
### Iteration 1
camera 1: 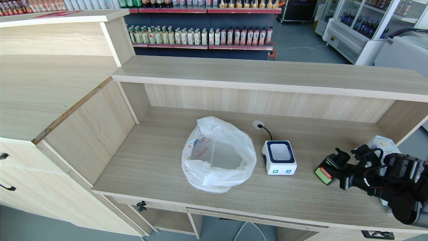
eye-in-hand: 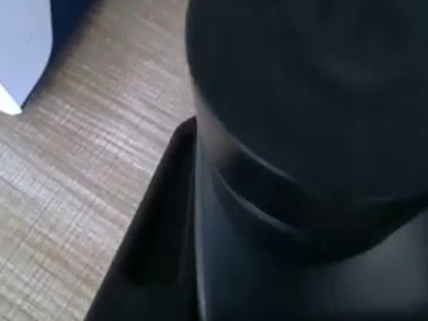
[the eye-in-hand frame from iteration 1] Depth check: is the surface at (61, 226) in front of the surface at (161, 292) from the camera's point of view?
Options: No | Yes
No
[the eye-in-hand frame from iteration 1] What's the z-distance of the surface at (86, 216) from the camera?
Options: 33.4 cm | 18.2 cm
18.2 cm

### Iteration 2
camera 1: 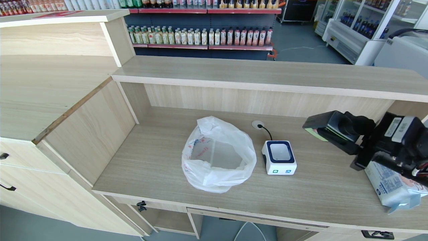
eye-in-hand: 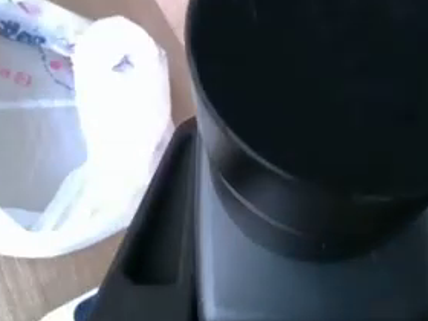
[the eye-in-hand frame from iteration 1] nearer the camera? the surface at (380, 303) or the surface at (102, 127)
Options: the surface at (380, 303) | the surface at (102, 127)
the surface at (380, 303)
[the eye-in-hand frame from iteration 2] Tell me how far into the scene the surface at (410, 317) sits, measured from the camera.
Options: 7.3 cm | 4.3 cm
7.3 cm
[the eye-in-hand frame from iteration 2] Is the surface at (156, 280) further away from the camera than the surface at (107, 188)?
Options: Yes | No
No
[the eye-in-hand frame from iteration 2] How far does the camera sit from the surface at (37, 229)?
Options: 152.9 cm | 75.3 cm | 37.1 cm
37.1 cm
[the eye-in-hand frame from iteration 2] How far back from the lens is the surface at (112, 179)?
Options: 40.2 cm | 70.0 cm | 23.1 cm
40.2 cm
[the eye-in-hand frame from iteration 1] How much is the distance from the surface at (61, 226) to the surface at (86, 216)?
0.9 cm
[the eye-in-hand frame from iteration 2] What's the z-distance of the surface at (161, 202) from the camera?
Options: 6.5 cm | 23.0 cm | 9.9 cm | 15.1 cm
9.9 cm
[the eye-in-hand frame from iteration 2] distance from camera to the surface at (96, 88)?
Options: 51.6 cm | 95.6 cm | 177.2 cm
51.6 cm
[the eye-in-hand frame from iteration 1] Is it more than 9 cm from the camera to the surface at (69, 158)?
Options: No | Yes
Yes
